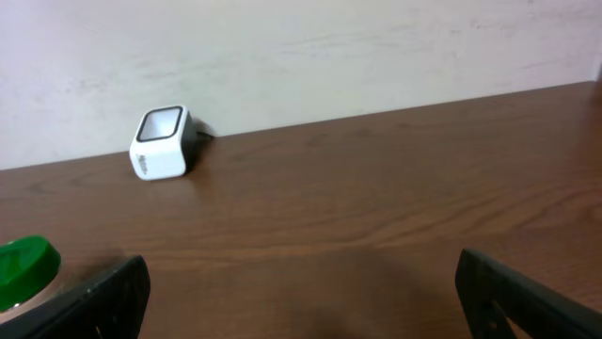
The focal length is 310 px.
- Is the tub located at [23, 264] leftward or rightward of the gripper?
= left
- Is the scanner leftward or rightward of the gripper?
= left
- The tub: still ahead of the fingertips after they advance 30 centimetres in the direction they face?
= No
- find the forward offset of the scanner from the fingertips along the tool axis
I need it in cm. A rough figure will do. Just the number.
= 38
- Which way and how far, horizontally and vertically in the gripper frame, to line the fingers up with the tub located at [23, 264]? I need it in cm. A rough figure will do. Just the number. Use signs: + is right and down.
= [-23, 10]
